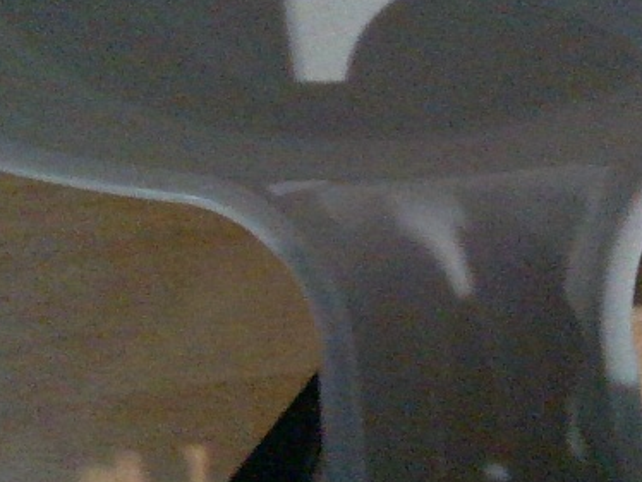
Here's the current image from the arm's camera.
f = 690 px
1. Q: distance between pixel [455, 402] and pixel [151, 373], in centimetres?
8 centimetres
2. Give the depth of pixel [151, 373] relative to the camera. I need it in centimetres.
14 centimetres
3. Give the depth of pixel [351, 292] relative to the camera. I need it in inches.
3 inches
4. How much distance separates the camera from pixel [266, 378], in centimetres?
14 centimetres
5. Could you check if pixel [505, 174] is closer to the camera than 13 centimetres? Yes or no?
yes
